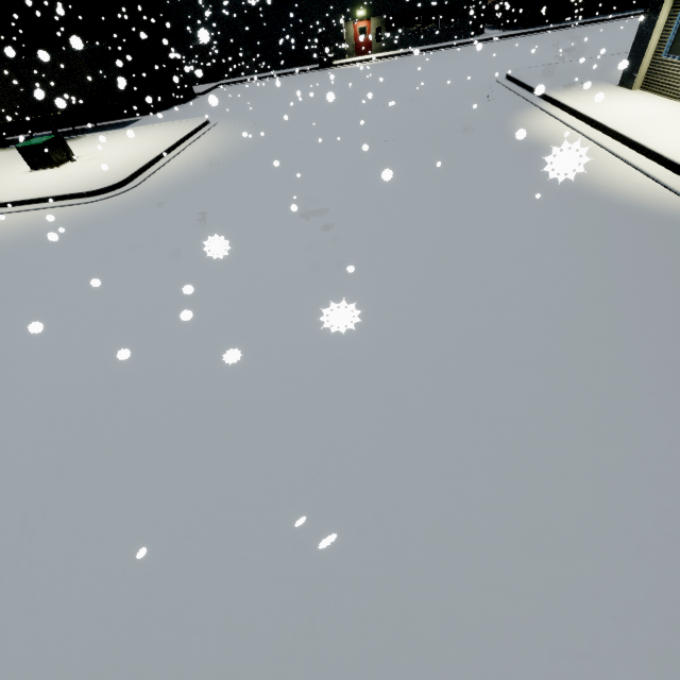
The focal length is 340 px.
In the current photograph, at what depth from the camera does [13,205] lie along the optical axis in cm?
1229

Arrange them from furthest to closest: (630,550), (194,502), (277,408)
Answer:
(277,408), (194,502), (630,550)

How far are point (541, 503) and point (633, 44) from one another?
16.0 metres

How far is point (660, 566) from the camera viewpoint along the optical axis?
8.94 feet

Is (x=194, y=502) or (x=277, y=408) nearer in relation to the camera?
(x=194, y=502)

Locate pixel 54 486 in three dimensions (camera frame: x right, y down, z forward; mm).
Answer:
(-3366, 1724, 4012)

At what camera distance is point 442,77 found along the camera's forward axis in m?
19.4

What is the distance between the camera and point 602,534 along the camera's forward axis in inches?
115

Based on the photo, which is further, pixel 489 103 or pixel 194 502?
pixel 489 103

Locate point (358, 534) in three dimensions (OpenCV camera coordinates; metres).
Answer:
(0.17, 1.83, 3.19)

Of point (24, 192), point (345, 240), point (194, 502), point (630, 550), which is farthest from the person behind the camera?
point (24, 192)

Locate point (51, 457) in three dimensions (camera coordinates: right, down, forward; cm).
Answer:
(-366, 149, 431)

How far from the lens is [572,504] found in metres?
3.12

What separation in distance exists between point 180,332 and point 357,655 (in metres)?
4.99

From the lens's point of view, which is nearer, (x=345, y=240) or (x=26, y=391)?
(x=26, y=391)

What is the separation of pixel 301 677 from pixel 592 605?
2288 millimetres

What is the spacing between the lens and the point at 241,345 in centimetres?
533

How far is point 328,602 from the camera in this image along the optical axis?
9.36 ft

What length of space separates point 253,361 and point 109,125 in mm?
28055

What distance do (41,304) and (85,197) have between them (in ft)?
22.6

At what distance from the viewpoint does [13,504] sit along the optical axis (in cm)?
392

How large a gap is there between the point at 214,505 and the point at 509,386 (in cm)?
362

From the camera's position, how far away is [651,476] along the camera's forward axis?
321 cm
